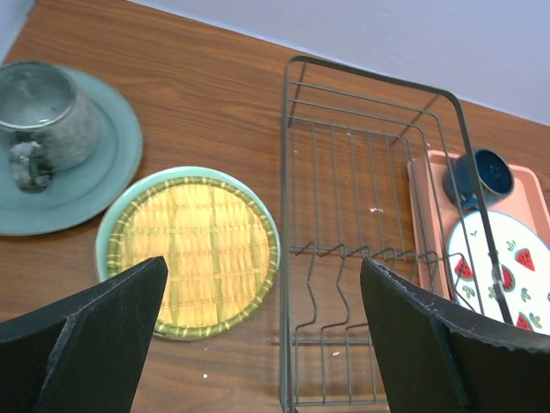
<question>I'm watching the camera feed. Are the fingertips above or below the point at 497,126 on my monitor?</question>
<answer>below</answer>
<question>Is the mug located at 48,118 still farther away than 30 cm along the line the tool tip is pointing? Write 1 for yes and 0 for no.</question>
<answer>0</answer>
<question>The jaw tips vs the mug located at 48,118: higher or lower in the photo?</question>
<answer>lower</answer>
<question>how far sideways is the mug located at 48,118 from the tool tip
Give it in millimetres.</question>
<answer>216 mm left</answer>
